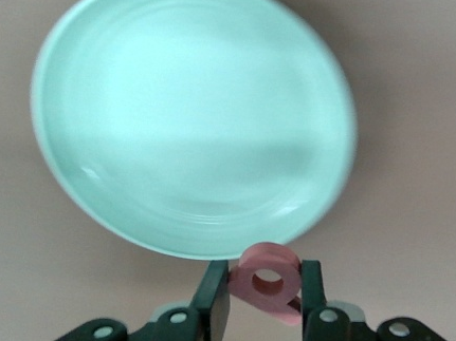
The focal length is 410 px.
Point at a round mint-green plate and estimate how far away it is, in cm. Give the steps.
Pixel: (193, 108)
Edges: (33, 75), (352, 155)
Size in pixels = sqrt((352 - 33)**2 + (155 - 75)**2) = 329 px
Physical size ~ 19.8 cm
Distance = focal length * physical size / size in pixels = 410 * 19.8 / 329 = 24.7 cm
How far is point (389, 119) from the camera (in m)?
0.276
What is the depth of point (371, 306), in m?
0.351
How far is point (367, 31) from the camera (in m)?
0.251
